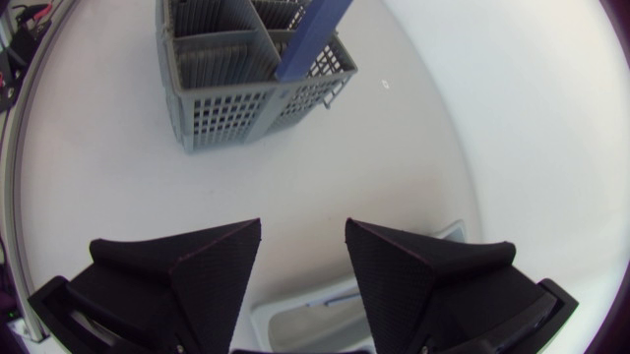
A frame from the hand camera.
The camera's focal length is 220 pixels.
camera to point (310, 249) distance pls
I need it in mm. approx. 240 mm
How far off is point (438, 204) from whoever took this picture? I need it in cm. approx. 38.1 cm
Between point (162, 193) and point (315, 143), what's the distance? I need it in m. approx. 0.189 m
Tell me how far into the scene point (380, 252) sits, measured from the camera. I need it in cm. approx. 7.9 cm
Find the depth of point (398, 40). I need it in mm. approx. 529 mm
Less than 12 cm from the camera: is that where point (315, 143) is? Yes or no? no
